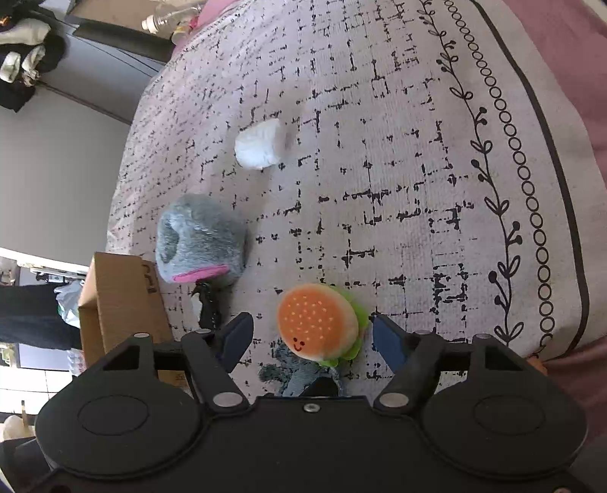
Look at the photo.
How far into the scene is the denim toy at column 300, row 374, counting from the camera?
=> About 18.6 cm.
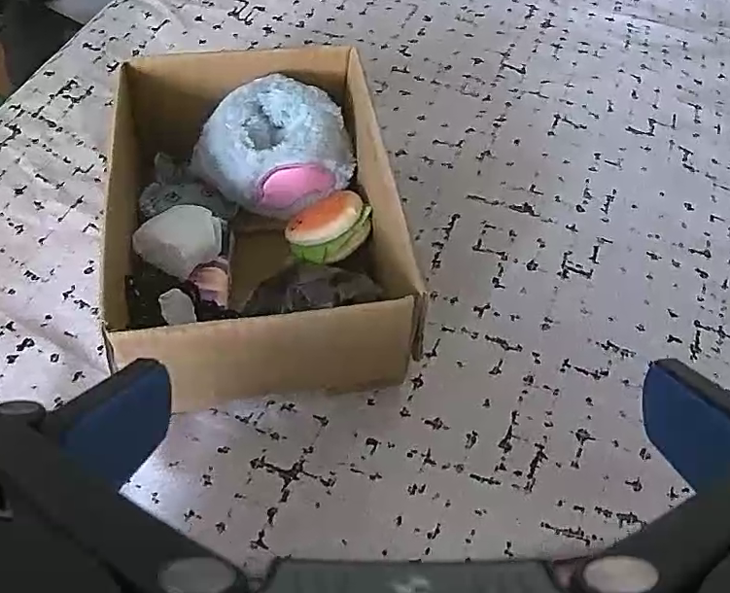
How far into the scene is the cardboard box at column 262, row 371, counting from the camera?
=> About 36.0 cm.
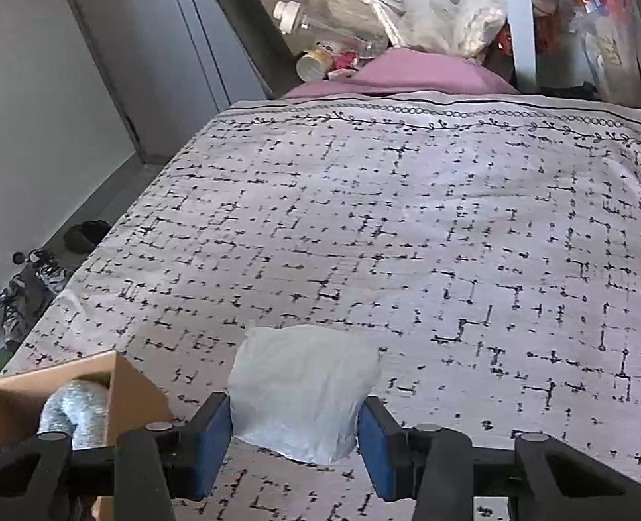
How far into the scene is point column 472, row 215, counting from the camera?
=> About 48.2 cm.
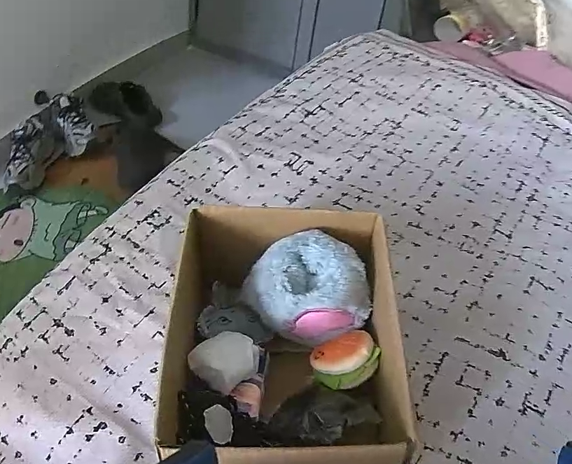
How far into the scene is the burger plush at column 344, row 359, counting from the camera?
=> About 36.2 cm.
